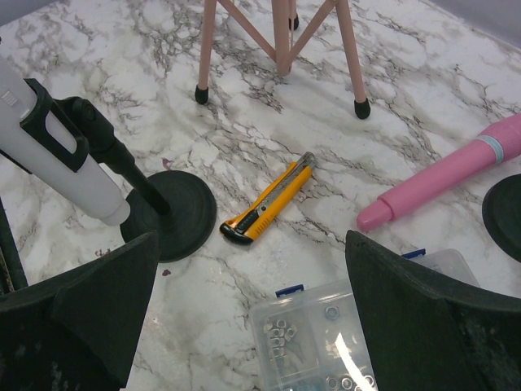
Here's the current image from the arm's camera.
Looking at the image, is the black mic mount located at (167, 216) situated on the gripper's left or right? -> Left.
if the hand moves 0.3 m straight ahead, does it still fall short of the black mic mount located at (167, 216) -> No.
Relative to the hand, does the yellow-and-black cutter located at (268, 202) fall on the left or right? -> Right.
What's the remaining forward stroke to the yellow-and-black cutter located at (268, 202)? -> 0.150 m.
